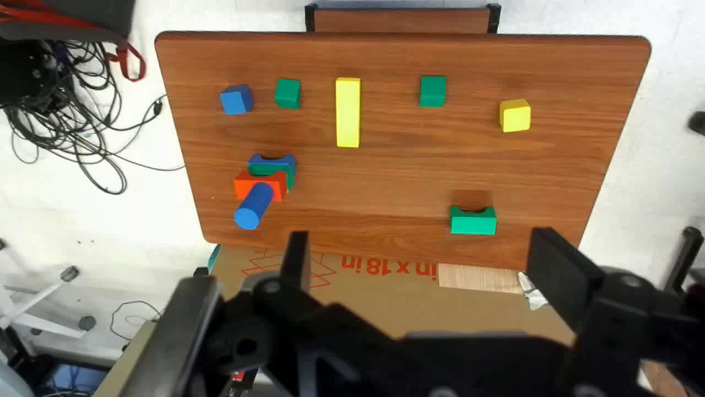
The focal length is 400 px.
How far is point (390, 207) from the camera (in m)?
0.60
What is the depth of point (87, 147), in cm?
149.5
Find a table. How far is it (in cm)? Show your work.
Location: (396, 177)
Opposite edges: (172, 113), (615, 149)
Apparent span = √((615 − 172)² + (149 − 113)²) = 444 px
Physical span ≈ 58.8 cm
Distance from the camera = focal length × physical span / apparent span = 400 × 58.8 / 444 = 53.0 cm
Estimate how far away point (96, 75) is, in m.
1.34
